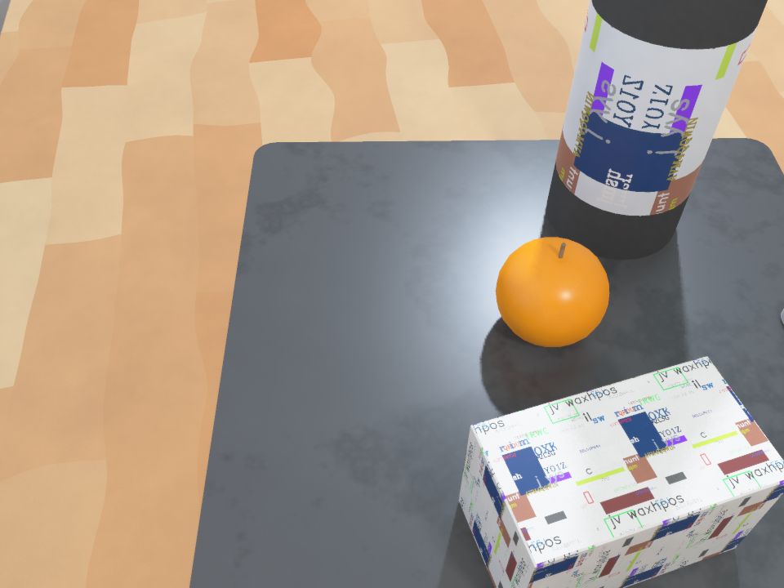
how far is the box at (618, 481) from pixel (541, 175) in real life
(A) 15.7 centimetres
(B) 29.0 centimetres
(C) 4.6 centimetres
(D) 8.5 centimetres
(B) 29.0 centimetres
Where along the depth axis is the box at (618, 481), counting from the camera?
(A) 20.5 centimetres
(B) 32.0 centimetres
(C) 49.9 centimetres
(B) 32.0 centimetres
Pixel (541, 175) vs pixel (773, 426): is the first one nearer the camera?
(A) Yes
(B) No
(B) No
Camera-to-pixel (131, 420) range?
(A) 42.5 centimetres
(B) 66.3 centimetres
(A) 42.5 centimetres
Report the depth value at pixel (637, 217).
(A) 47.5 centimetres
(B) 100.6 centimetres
(A) 47.5 centimetres
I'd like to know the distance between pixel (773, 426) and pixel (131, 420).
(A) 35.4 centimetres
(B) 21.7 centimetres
(A) 35.4 centimetres
